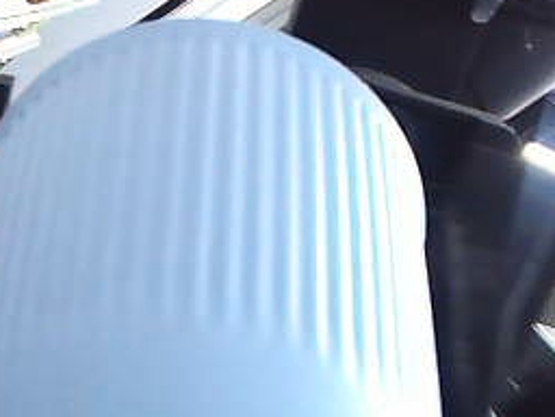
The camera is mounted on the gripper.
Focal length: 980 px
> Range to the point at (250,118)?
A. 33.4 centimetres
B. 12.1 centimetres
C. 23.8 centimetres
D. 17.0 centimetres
B
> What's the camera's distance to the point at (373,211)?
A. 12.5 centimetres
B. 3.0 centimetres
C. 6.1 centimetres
A
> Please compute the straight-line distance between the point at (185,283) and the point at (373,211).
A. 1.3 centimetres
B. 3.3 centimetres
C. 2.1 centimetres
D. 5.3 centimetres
B
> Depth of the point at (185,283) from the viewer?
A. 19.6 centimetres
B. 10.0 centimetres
B
